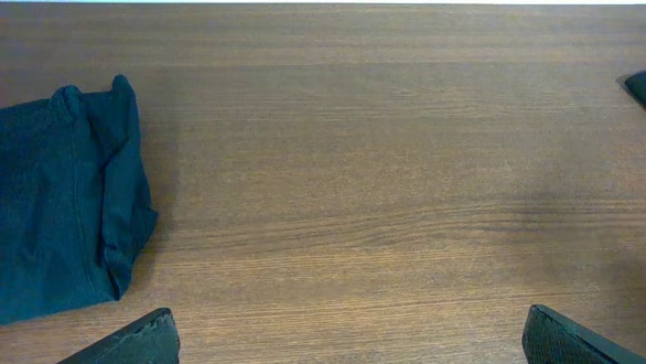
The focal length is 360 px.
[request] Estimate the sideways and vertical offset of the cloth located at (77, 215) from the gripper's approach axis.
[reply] Go 252 millimeters left and 84 millimeters down.
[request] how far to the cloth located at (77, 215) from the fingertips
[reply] 341 millimeters, roughly.
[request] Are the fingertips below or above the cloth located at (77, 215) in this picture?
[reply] The fingertips appear below the cloth located at (77, 215) in the picture.
